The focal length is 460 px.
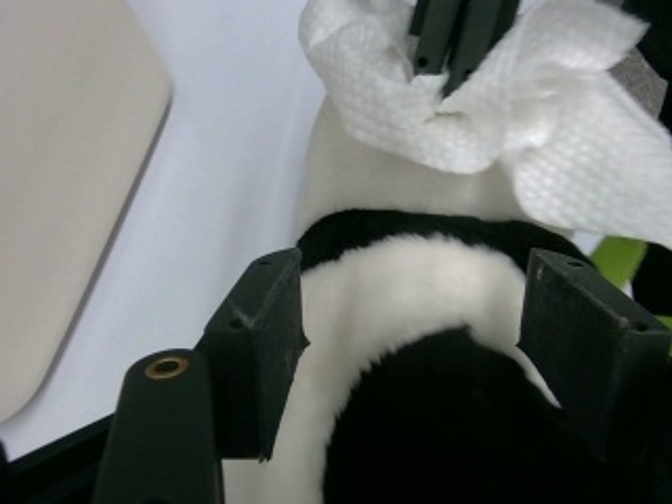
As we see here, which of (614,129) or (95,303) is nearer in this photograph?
(614,129)

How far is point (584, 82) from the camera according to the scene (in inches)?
4.66

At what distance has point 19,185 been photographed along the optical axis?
214 mm

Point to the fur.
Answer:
(402, 295)

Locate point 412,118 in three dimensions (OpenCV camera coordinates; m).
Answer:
(0.023, -0.039, 0.133)

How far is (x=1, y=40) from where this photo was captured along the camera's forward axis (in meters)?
0.19

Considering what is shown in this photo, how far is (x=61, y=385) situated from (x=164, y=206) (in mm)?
115

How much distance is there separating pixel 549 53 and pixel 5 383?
267 millimetres

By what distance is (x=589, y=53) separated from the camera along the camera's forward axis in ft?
0.38

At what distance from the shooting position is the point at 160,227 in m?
0.29

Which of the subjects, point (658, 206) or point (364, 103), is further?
point (364, 103)

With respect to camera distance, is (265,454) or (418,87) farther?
(418,87)

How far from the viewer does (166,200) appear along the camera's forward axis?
29.7 cm

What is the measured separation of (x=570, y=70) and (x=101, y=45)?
232 millimetres

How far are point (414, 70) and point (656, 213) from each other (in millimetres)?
83

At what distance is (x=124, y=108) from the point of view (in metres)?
0.27

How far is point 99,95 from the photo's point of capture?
0.25m

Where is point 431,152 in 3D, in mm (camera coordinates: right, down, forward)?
(29, -30, 133)
